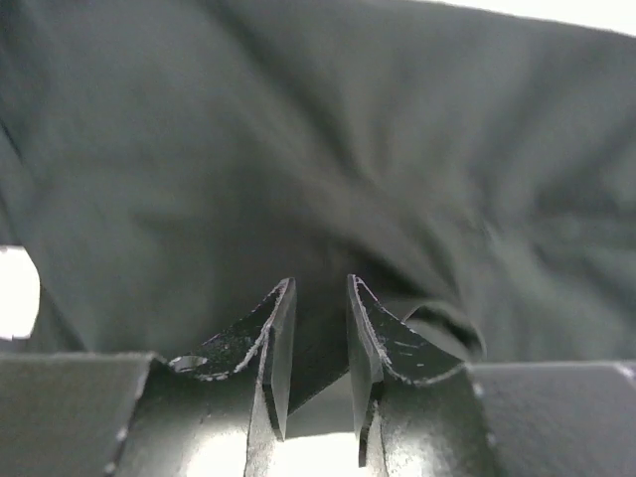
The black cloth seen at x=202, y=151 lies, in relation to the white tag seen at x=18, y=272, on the right side of it in the image.
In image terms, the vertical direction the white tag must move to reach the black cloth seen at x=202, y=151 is up.
